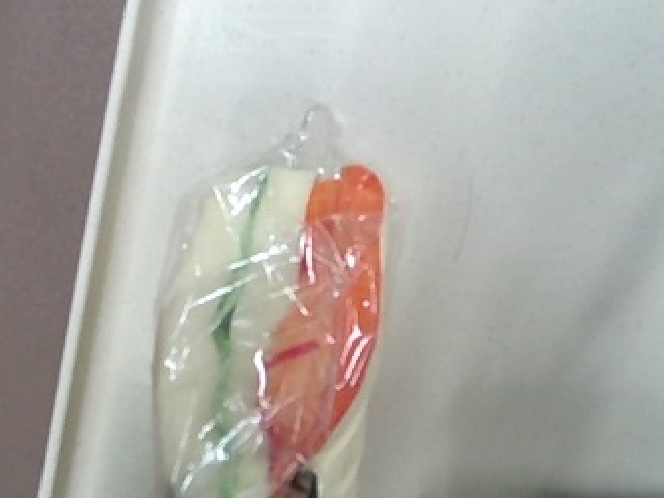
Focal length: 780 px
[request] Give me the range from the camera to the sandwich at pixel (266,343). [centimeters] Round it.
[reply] Somewhere near 15 cm.
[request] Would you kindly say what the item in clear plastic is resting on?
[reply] The item in clear plastic is resting on a smooth, whitish surface.
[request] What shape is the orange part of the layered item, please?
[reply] Long with a rounded end
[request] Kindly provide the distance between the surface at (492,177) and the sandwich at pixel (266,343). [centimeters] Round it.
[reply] Best guess: 8 cm.
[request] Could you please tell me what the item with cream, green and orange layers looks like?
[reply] It looks like a sandwich.
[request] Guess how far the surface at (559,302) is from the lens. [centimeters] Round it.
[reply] 20 cm or so.
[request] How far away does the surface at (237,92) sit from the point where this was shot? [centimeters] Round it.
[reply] 19 cm, roughly.
